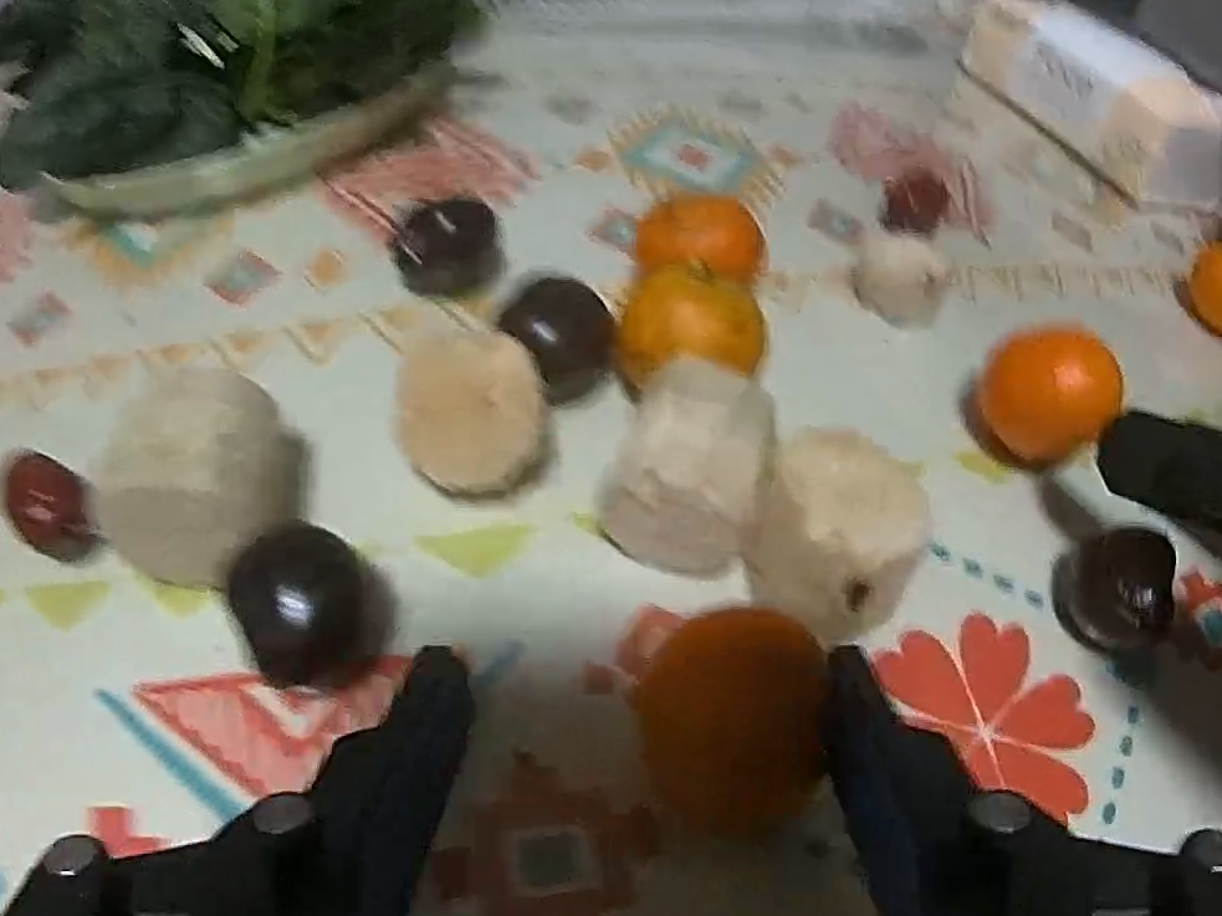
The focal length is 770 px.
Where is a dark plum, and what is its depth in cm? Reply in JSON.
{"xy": [301, 604], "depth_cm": 10.9}
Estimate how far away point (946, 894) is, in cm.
6.4
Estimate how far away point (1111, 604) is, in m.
0.134
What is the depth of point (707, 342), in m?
0.150
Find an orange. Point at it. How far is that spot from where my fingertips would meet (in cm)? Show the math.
Where the fingertips would meet: at (642, 663), depth: about 13.1 cm
Orange: at (731, 722), depth: about 9.8 cm
Ahead = object depth - fingertip depth = 9.8 - 13.1 = -3.3 cm
Right of the fingertips: about 1.2 cm
Down from the fingertips: about 0.0 cm
Straight-line distance = sqrt(ahead^2 + right^2 + down^2) = sqrt((-3.3)^2 + 1.2^2 + 0.0^2) = 3.5 cm
